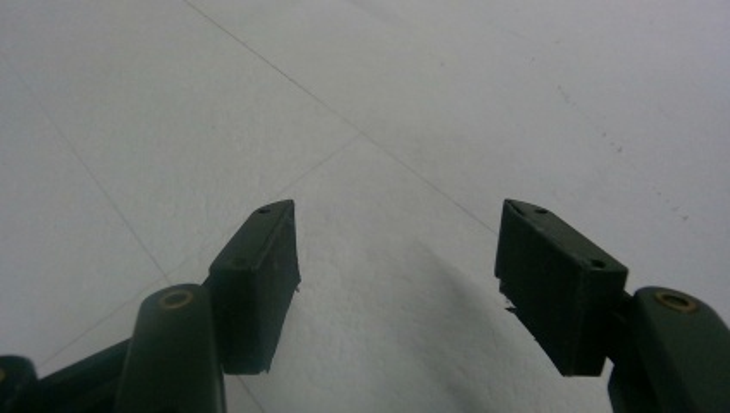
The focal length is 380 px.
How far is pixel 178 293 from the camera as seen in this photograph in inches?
2.63

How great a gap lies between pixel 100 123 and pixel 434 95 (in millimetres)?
151

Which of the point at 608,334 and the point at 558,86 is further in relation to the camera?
the point at 558,86

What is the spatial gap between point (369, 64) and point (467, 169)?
0.077 meters

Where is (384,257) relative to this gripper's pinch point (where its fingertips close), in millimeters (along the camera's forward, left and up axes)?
(19, 2, -11)

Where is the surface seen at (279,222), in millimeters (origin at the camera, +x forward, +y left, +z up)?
(87, 20, -4)

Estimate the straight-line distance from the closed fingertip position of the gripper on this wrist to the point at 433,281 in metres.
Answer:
0.028

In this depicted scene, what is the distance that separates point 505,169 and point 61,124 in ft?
0.632

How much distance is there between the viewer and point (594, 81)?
0.182m

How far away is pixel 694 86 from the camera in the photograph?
0.593 ft

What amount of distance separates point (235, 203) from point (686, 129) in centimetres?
19.7

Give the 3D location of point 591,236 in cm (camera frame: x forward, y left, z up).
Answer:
(13.7, -8.3, -1.1)

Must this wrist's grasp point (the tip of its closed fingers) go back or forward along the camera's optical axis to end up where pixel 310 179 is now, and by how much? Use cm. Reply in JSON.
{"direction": "forward", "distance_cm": 3.7}

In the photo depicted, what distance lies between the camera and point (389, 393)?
10.9cm

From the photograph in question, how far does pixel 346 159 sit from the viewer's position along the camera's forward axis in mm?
155

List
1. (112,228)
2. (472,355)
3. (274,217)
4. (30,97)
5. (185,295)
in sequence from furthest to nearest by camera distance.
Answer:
(30,97) → (112,228) → (472,355) → (274,217) → (185,295)

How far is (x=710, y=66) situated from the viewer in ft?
0.621

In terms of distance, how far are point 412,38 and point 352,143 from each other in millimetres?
80

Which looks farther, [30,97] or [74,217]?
[30,97]

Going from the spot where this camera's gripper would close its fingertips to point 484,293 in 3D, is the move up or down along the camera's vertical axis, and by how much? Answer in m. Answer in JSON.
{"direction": "down", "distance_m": 0.023}

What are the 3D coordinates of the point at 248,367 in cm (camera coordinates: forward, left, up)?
(7.2, 2.2, -3.1)

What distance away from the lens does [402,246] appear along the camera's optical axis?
134 millimetres

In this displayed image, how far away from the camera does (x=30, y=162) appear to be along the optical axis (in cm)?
15.3

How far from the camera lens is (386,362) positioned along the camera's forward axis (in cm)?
11.3

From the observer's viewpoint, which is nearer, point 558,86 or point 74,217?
point 74,217

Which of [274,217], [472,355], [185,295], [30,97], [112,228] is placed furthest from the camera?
[30,97]
